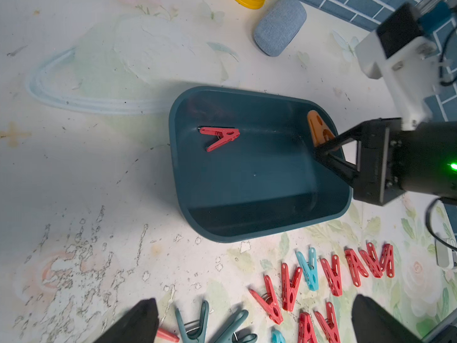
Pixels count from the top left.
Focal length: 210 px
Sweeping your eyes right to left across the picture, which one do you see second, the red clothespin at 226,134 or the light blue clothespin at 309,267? the red clothespin
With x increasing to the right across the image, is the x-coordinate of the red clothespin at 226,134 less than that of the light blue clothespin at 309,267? yes
